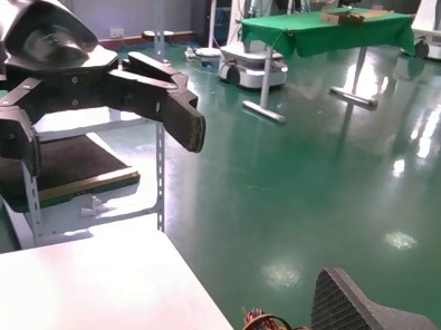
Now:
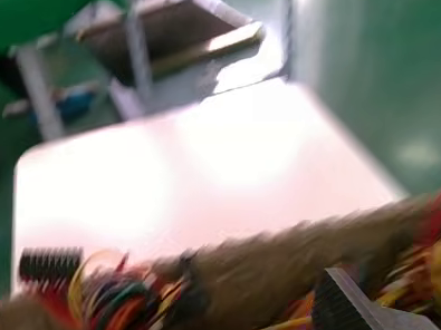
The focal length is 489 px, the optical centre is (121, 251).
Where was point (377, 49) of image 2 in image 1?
[234, 192]
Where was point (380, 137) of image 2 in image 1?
[235, 267]
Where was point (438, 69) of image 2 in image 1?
[279, 214]
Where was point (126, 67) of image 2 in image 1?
[20, 192]
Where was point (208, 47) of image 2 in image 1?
[92, 182]
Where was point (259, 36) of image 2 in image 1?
[136, 177]
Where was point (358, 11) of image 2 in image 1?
[220, 160]
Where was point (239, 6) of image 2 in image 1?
[124, 143]
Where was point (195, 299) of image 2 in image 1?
out of view
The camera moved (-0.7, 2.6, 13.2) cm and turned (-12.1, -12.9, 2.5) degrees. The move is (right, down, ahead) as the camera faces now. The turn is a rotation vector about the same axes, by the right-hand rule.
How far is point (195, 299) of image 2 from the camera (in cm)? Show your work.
In image 1: out of view, so can't triangulate
Depth: about 28.6 cm
